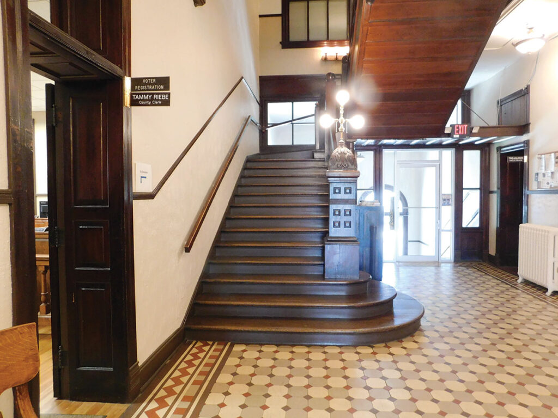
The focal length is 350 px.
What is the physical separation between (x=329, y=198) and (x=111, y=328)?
2.47m

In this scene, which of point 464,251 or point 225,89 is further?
point 464,251

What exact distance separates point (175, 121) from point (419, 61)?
366 centimetres

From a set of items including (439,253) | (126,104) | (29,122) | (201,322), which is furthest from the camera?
(439,253)

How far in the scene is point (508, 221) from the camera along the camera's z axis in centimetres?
696

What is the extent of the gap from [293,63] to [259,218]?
4.60m

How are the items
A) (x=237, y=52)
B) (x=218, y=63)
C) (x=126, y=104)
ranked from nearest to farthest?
(x=126, y=104) → (x=218, y=63) → (x=237, y=52)

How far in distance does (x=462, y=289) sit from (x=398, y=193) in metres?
2.75

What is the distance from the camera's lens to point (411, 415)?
2252 millimetres

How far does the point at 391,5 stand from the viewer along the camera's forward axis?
420 centimetres

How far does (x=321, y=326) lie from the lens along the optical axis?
3.33 meters

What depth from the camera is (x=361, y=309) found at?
3.52 m

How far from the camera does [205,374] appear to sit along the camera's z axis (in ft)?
9.05

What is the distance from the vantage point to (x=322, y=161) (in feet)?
19.9

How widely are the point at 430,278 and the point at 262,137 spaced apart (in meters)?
4.50

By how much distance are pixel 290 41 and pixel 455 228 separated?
551 centimetres

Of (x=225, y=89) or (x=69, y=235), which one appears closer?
(x=69, y=235)

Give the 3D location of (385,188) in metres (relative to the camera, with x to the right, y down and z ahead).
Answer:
(2.32, -0.46, 7.60)

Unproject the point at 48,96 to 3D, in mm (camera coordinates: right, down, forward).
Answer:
(-1580, -776, 2393)

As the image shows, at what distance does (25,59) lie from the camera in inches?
57.1

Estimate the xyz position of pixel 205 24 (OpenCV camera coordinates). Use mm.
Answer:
(-824, -2074, 3920)

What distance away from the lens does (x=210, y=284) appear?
3830mm

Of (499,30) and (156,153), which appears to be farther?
(499,30)
